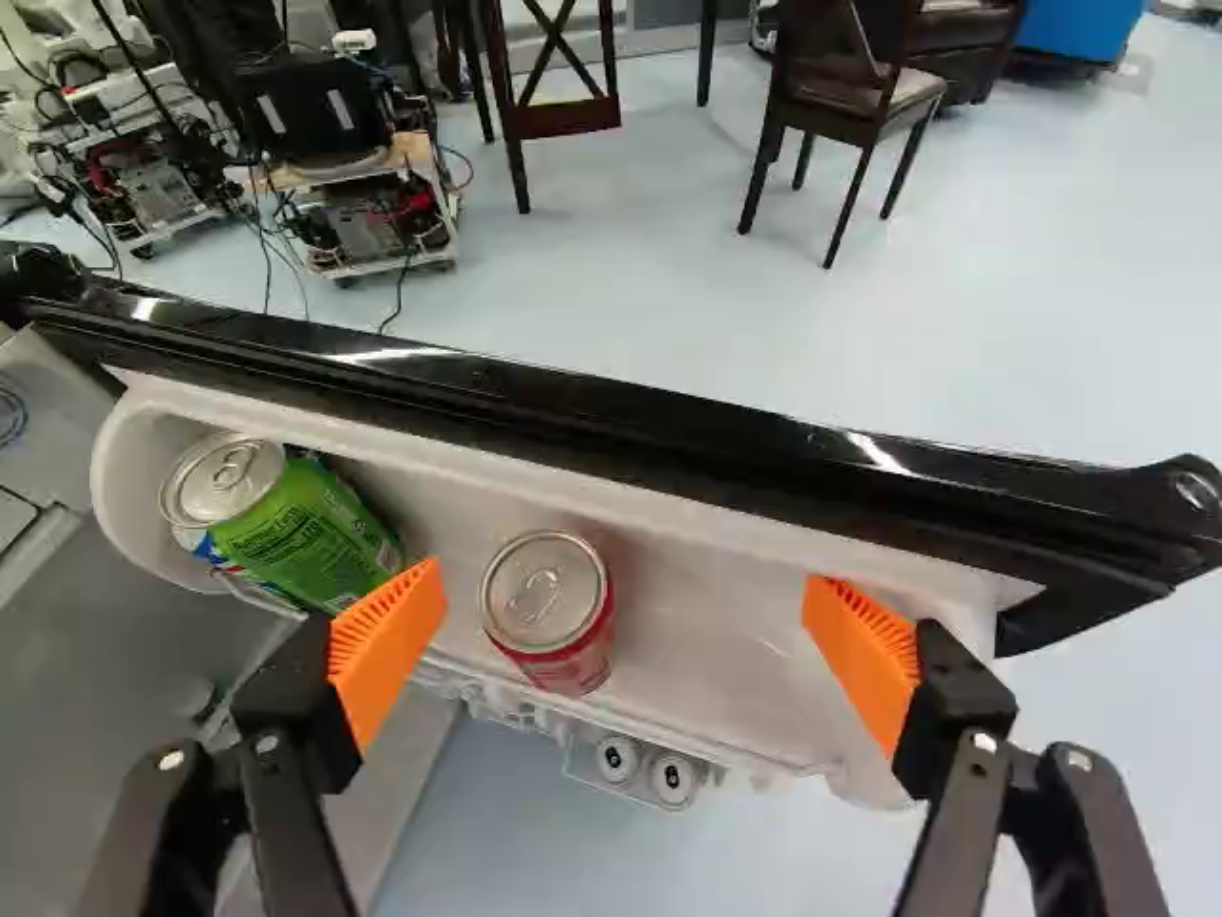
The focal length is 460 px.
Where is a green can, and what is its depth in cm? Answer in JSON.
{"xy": [277, 514], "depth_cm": 21.6}
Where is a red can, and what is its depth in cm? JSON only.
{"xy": [545, 593], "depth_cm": 20.5}
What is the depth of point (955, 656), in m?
0.12
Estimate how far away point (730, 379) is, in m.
1.30
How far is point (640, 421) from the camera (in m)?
0.16
